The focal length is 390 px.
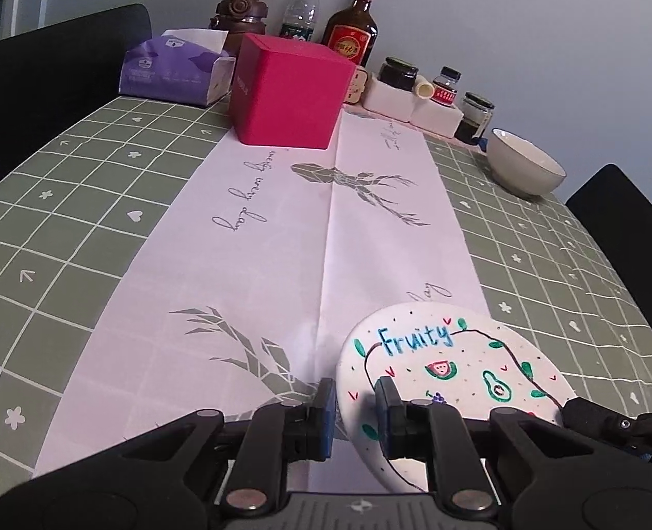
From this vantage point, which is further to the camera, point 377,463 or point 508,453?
point 377,463

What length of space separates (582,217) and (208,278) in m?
0.685

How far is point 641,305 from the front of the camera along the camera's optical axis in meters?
0.424

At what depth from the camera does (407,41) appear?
651 millimetres

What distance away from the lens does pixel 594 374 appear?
0.290 metres

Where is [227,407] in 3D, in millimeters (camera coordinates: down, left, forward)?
(75, 54, 191)

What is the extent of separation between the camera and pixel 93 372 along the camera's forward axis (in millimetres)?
180

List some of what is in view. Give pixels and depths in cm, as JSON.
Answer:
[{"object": "white table runner", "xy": [276, 239], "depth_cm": 31.0}, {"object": "white plate", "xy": [455, 364], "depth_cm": 18.3}, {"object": "green checked tablecloth", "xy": [75, 178], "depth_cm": 30.1}, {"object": "purple tissue pack", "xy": [173, 67], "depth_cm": 44.5}, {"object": "pink box", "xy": [289, 91], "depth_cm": 39.8}, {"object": "grey-green bowl", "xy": [525, 161], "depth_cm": 51.9}]

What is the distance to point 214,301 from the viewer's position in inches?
9.62

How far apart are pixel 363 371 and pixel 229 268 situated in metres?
0.141

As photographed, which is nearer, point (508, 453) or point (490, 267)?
point (508, 453)

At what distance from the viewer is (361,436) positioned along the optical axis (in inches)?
5.58

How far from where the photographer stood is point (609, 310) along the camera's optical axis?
1.271 feet

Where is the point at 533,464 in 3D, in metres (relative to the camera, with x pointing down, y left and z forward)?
(0.039, -0.040, 0.060)

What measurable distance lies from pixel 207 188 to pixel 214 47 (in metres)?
0.269

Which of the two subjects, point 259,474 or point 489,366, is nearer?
point 259,474

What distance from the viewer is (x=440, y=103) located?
2.159 ft

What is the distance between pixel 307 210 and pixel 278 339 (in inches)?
6.02
